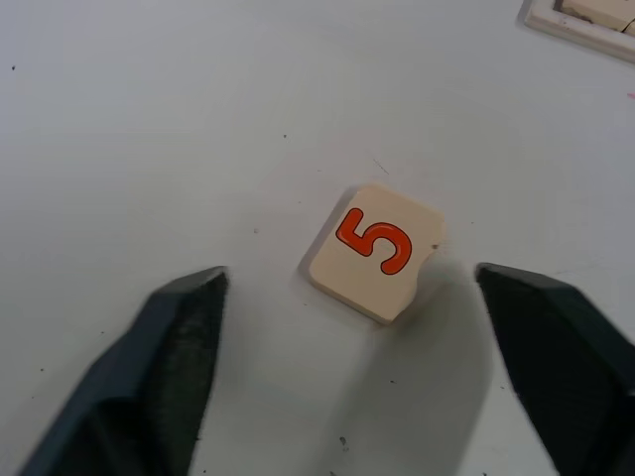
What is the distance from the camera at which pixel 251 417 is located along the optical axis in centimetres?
8.8

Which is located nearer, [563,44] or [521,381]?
[521,381]

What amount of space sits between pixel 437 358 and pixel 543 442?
28 millimetres

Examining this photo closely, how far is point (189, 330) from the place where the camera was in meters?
0.073

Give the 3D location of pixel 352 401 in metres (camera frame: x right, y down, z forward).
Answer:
(0.008, 0.039, 0.092)

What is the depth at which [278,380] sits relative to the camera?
0.304 ft

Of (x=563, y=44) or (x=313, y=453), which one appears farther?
(x=563, y=44)

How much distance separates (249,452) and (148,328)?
0.129ft

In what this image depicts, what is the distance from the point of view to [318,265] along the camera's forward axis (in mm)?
105

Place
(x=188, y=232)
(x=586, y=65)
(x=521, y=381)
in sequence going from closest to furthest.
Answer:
(x=521, y=381), (x=188, y=232), (x=586, y=65)

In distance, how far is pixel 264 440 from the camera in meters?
0.086

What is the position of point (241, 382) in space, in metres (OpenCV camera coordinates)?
(-0.018, 0.034, 0.092)

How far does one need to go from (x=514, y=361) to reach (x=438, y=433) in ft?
0.079

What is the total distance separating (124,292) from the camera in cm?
9.9

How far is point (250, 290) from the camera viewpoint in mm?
102

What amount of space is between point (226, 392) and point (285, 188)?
0.190 ft

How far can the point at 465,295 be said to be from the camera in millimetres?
105

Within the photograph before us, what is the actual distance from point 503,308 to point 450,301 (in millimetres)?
16

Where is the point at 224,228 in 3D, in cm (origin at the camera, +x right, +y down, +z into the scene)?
(-2.6, -0.2, 11.0)

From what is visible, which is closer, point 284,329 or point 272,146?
point 284,329

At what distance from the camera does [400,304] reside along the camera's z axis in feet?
0.335

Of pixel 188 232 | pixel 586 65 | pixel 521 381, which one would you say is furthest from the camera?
pixel 586 65

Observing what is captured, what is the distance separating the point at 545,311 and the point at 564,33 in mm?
140
